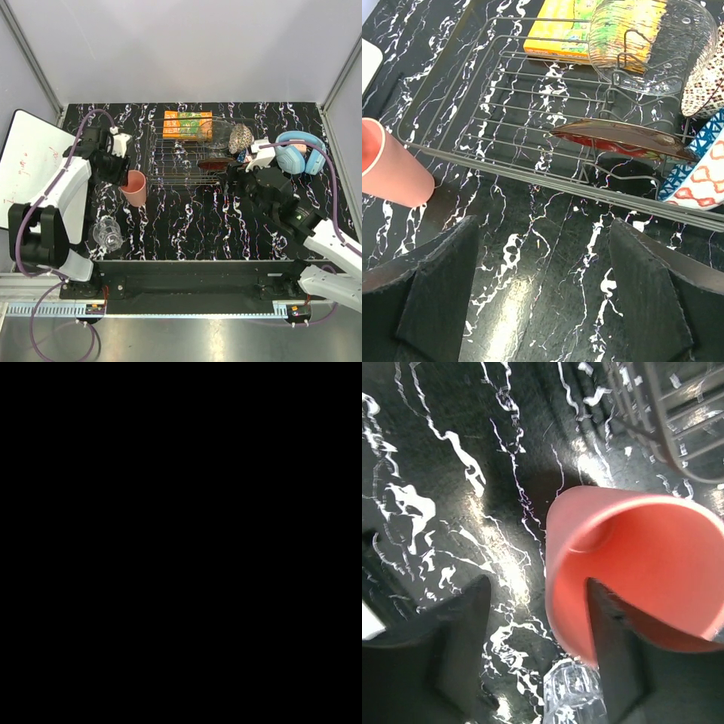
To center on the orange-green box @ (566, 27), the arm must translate right.
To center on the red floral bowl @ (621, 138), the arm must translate right.
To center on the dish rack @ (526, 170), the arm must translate left.
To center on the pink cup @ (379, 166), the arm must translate left.
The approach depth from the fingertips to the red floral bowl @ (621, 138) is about 125 mm.
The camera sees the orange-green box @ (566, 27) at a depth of 499 mm.
